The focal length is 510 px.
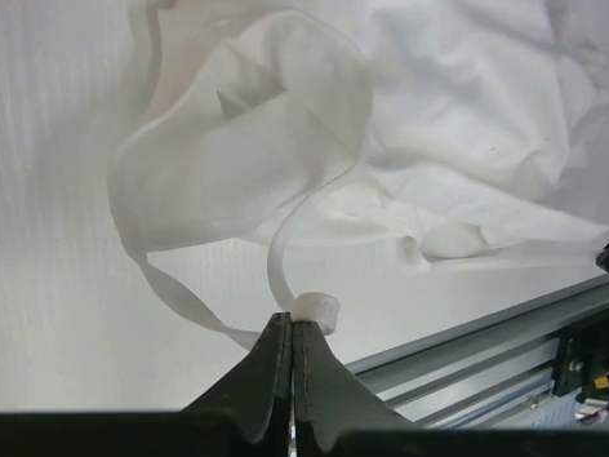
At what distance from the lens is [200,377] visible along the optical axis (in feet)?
0.80

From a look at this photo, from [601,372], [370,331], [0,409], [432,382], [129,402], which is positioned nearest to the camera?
[0,409]

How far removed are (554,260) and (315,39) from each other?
28.9 centimetres

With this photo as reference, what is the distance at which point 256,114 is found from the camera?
7.76 inches

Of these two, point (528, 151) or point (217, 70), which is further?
point (528, 151)

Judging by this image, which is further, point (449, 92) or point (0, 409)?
point (449, 92)

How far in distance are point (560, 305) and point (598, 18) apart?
220mm

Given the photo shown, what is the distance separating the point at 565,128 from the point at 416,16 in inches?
4.33

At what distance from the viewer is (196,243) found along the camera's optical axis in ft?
0.68

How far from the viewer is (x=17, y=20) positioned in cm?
16.4

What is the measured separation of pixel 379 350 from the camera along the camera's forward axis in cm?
31.4

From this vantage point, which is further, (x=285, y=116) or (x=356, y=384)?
(x=285, y=116)

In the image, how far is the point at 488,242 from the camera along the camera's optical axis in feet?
1.09

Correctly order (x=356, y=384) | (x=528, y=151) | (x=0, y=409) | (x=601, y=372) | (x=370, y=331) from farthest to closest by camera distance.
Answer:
(x=601, y=372), (x=370, y=331), (x=528, y=151), (x=0, y=409), (x=356, y=384)

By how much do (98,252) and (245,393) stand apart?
13.7 centimetres

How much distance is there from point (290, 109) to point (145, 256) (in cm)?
8.5

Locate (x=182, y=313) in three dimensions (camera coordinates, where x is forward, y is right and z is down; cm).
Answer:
(22.8, -5.6, 3.9)

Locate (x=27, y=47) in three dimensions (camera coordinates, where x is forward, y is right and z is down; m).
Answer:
(0.168, -0.093, -0.060)

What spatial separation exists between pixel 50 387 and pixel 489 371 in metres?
0.32

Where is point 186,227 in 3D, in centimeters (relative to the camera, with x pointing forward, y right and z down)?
(20.2, -4.8, 0.0)

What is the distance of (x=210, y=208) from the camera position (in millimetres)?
200

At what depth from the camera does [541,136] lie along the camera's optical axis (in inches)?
10.85

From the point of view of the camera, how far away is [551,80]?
0.845 ft
